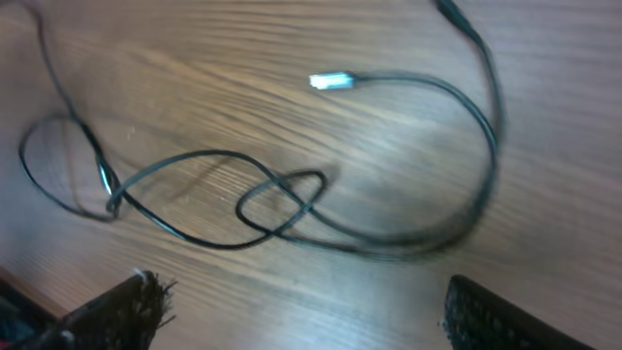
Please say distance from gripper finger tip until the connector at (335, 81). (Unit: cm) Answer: 18.6 cm
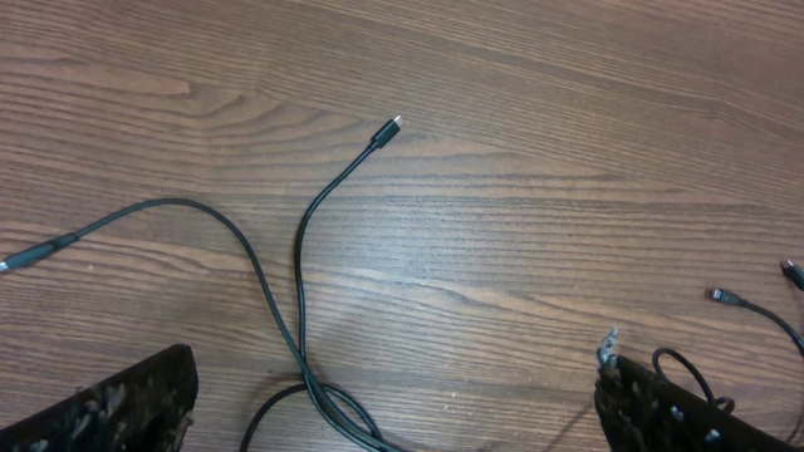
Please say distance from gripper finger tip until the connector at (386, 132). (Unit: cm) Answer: 26.3 cm
